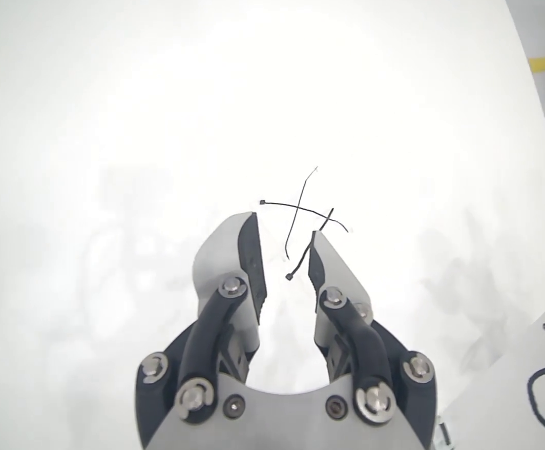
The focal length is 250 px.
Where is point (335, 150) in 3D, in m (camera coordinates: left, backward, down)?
(-0.066, -0.257, -0.078)

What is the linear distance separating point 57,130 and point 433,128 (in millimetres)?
385

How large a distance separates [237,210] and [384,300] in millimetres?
191

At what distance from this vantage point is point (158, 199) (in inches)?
8.33

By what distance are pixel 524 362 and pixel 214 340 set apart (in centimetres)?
200.3

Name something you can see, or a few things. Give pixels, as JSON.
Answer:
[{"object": "black cable", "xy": [532, 402]}]

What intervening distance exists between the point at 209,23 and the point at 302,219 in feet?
0.666

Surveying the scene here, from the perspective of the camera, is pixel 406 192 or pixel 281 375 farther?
pixel 406 192

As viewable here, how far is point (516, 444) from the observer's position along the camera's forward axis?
1.171 metres

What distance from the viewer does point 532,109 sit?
0.354 m

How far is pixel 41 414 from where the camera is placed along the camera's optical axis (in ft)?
0.592

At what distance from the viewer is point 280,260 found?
0.238 meters

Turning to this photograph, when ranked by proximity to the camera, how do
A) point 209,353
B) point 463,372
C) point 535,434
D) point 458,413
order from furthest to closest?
point 535,434 > point 458,413 > point 463,372 > point 209,353

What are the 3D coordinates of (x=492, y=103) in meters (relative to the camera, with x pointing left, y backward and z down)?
(-0.318, -0.326, -0.178)

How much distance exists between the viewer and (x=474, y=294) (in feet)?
1.007

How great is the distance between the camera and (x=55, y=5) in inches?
7.70

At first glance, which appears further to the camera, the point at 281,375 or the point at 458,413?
the point at 458,413

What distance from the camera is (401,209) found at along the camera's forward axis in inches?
10.93
